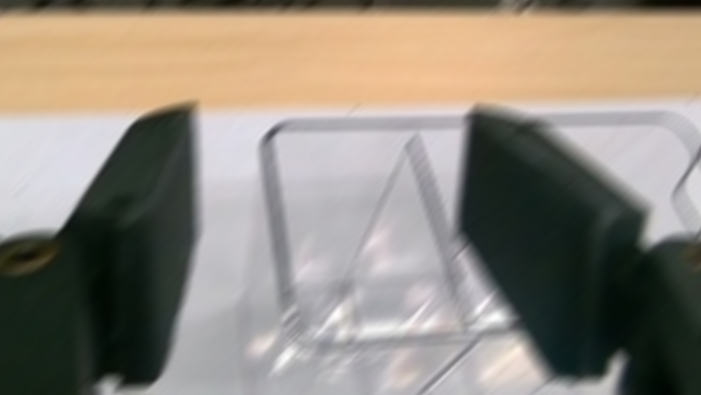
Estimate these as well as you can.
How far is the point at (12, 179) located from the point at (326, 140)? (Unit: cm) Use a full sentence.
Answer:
The real-world distance between the point at (12, 179) and the point at (326, 140) is approximately 15.9 centimeters.
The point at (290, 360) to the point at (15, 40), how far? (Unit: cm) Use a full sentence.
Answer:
The segment joining the point at (290, 360) and the point at (15, 40) has a length of 27.6 centimeters.
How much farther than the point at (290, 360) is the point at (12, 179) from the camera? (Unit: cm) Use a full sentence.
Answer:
Seen from the camera, the point at (12, 179) lies further off than the point at (290, 360) by about 10.8 centimeters.
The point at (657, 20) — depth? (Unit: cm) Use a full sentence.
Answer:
From where the picture was taken, the point at (657, 20) is about 43.0 centimeters away.
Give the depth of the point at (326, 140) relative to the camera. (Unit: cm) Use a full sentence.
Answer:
By my estimate, the point at (326, 140) is 16.6 centimeters from the camera.
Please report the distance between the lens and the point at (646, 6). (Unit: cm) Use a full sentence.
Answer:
From the lens, the point at (646, 6) is about 140.8 centimeters away.
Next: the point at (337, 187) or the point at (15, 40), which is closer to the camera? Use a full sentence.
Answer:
Checking the point at (337, 187) against the point at (15, 40), the one with less depth is the point at (337, 187).
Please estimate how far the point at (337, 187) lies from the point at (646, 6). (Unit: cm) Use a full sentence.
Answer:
Between the point at (337, 187) and the point at (646, 6), the distance is 145.7 centimeters.
